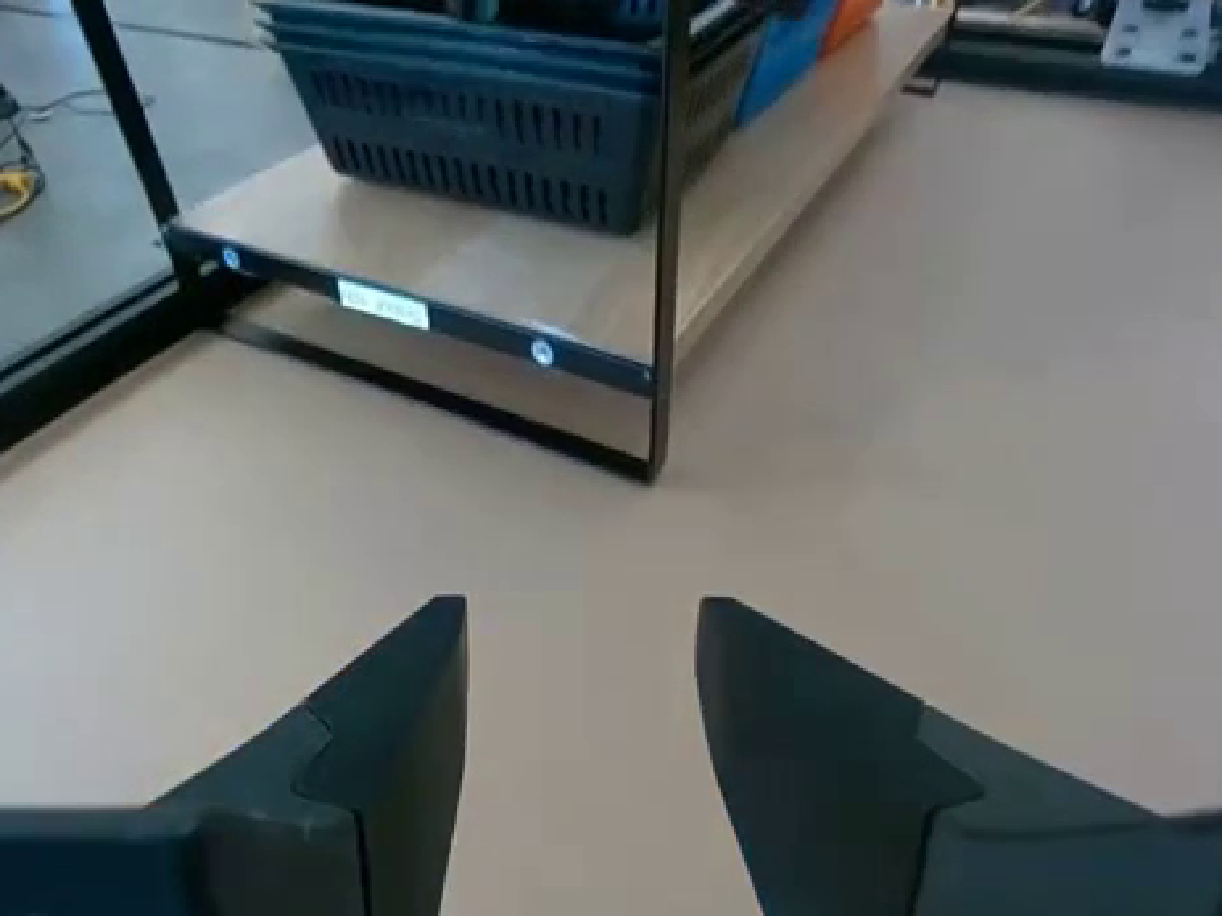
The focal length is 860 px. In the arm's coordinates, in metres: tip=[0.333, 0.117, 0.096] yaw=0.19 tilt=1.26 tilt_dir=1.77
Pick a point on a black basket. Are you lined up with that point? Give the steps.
Black basket: pixel (526, 141)
Spot straight below the gripper: below the picture
Offset right in the picture ≈ -0.005 m
Offset up in the picture ≈ 0.201 m
Picture right, in the arm's axes = (cos(yaw), sin(yaw)) = (cos(0.19), sin(0.19)) = (0.982, 0.189)
Picture up, in the arm's axes = (-sin(yaw), cos(yaw)) = (-0.189, 0.982)
Move = offset right × picture right + offset up × picture up = -0.005 × (0.982, 0.189) + 0.201 × (-0.189, 0.982) = (-0.043, 0.196) m
Goal = tip + move = (0.333, 0.117) + (-0.043, 0.196) = (0.290, 0.313) m
Distance to move = √((-0.043)² + 0.196²) = 0.201 m
Lined up (within 0.02 m)? 0.201 ≥ 0.02, so no
